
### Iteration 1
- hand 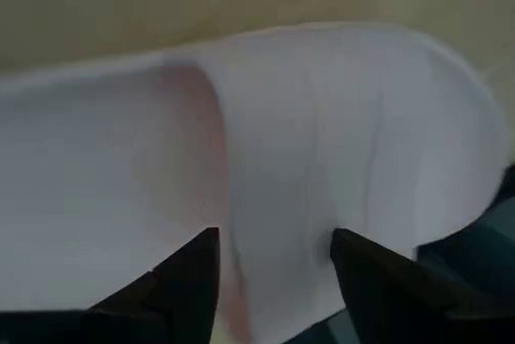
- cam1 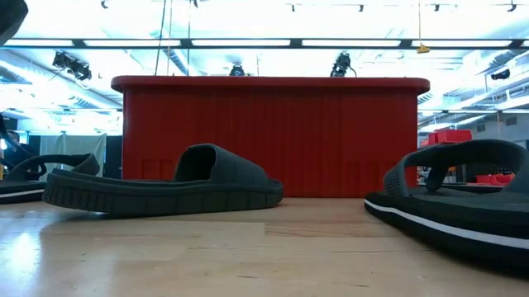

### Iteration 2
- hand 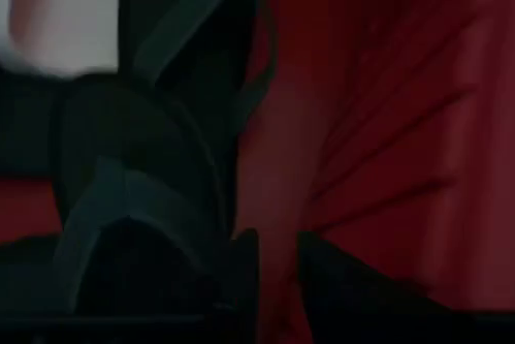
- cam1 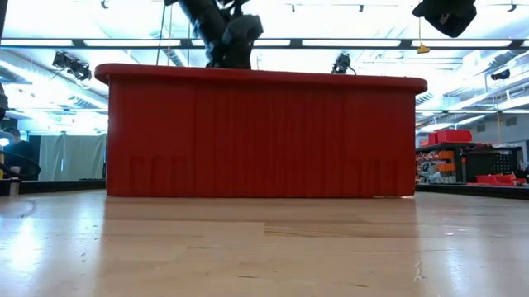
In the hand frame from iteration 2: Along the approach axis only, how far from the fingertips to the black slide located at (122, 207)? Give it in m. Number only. 0.052
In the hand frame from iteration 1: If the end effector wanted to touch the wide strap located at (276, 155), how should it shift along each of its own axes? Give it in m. left by 0.002 / up by 0.031 / back by 0.002
